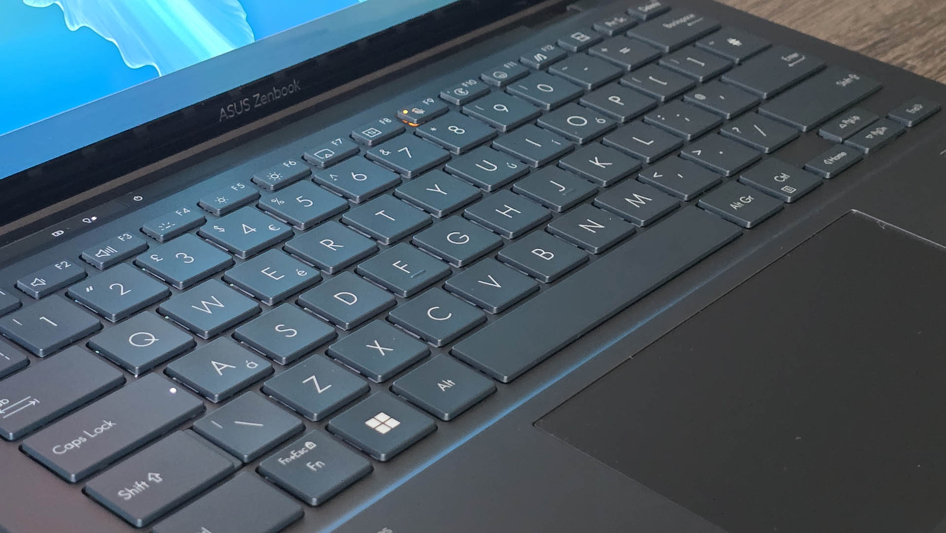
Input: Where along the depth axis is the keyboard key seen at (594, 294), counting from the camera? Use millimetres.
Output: 384mm
